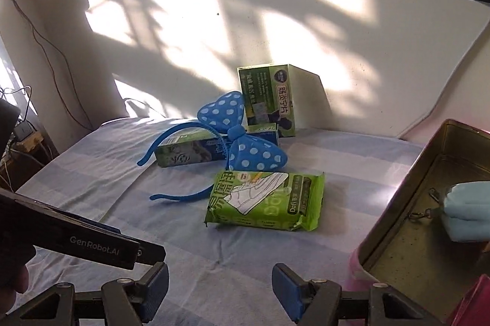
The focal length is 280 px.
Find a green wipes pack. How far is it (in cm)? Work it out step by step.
Pixel: (265, 201)
Opposite edges: (208, 199), (322, 202)
Size in pixels = √((322 − 208)² + (202 − 199)²) = 114 px
Actual size ≈ 12.9 cm
Distance from the camera = focal length × actual size ÷ size in pixels = 280 × 12.9 ÷ 114 = 31.7 cm
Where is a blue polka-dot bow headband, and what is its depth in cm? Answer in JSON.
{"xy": [236, 145], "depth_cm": 38.5}
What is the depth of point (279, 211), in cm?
28.8
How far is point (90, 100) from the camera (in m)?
0.743
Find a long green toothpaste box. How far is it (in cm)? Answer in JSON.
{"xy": [187, 153], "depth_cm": 43.8}
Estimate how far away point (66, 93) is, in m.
0.741
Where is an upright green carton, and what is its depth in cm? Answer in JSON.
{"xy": [270, 100], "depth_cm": 42.1}
